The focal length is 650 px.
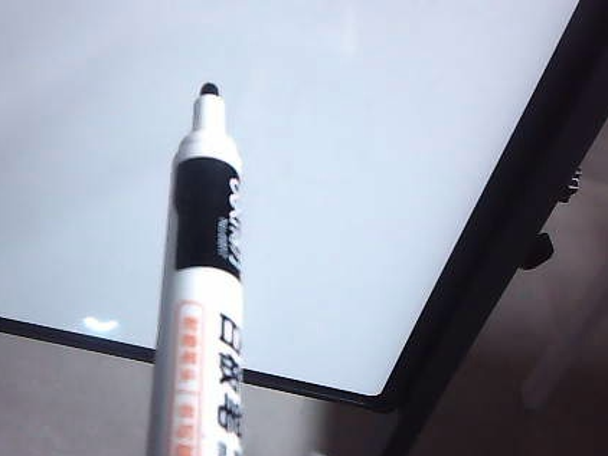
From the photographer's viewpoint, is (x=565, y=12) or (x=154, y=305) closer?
(x=565, y=12)

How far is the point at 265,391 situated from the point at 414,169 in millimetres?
1081

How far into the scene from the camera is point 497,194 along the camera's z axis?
0.409 m

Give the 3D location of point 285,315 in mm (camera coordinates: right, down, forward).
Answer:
(-13, 66, 486)

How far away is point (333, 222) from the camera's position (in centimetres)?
43.5

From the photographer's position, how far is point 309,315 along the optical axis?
0.485 metres

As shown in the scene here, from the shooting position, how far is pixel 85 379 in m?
1.312

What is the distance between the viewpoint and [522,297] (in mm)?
1834

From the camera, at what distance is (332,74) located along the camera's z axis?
1.232 feet

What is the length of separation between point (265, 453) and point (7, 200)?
983mm

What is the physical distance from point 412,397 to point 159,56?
31.8 centimetres

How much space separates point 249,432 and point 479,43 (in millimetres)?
1104

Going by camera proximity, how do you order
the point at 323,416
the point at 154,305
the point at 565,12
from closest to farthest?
the point at 565,12 < the point at 154,305 < the point at 323,416

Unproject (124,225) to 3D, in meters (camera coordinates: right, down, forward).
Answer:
(-0.123, -0.002, 0.441)

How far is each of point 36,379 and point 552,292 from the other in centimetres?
137.0

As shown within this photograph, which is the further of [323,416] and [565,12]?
[323,416]

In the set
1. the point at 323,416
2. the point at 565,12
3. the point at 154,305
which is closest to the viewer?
the point at 565,12

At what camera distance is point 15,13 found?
0.360m

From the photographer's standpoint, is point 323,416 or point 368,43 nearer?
point 368,43

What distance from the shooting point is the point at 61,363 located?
1326 mm

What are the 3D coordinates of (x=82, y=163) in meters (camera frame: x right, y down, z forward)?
(-0.142, -0.042, 0.414)

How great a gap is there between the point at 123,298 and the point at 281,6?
24.6 cm

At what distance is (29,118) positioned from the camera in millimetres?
396
